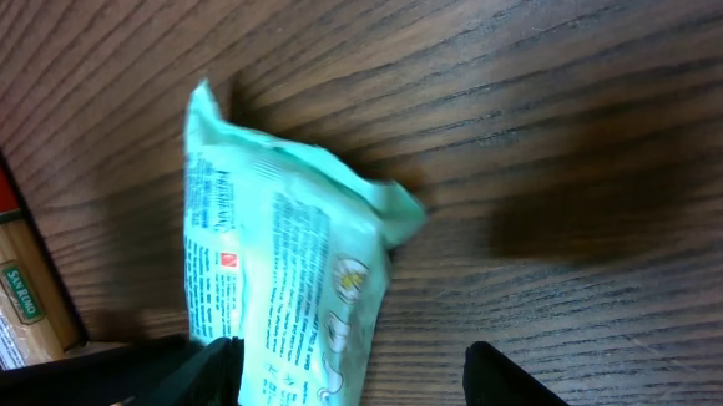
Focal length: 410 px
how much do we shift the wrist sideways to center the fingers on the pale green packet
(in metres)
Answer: left by 0.017
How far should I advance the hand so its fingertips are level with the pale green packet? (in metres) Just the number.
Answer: 0.028
